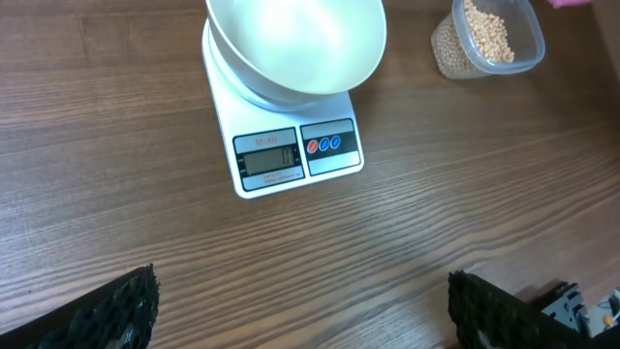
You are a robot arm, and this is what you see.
The estimated depth of pixel x=597, y=47 from the camera is 67.2cm.
The camera is separated from pixel x=582, y=237 by 53.4cm.
Looking at pixel x=556, y=162 and pixel x=430, y=247, the camera sits closer to pixel x=430, y=247.
